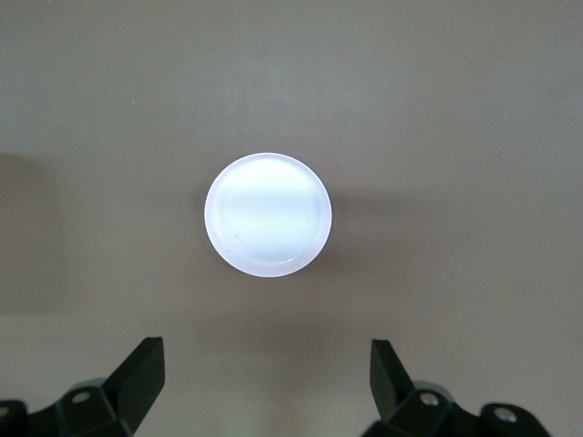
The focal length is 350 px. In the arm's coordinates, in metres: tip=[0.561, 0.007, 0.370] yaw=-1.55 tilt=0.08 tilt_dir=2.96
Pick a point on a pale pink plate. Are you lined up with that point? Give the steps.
Pale pink plate: pixel (268, 213)
Where the gripper would land: (287, 212)
Offset right in the picture ≈ -0.029 m
Offset up in the picture ≈ -0.002 m
Picture right, in the arm's axes = (cos(yaw), sin(yaw)) = (cos(-1.55), sin(-1.55)) = (0.021, -1.000)
Picture up, in the arm's axes = (-sin(yaw), cos(yaw)) = (1.000, 0.021)
Move = offset right * picture right + offset up * picture up = -0.029 * (0.021, -1.000) + (-0.002) * (1.000, 0.021) = (-0.003, 0.029) m
Target = tip + move = (0.561, 0.007) + (-0.003, 0.029) = (0.558, 0.036) m
Distance to move = sqrt((-0.003)^2 + 0.029^2) = 0.029 m
Lined up (within 0.02 m)? 0.029 >= 0.02, so no
